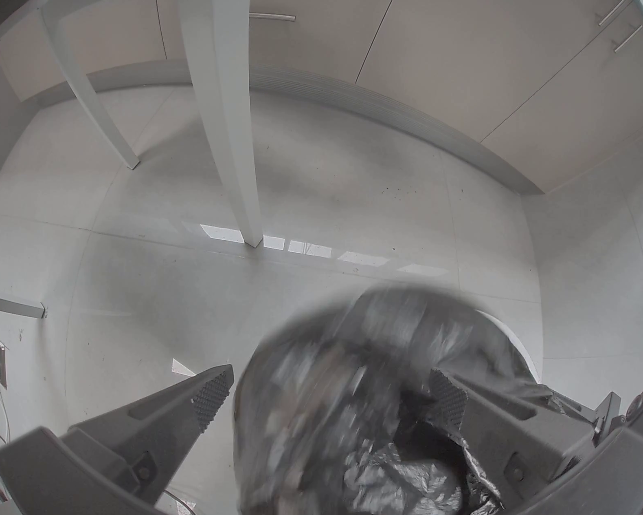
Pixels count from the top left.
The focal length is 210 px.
Please tell me the depth of point (393, 122) as seen from the camera.

53.0 cm

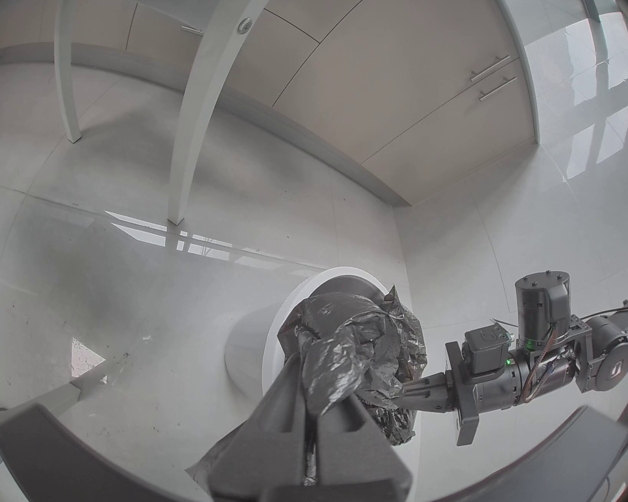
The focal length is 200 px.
Please tell me the depth of point (367, 115) as seen from the camera.

52.6 cm

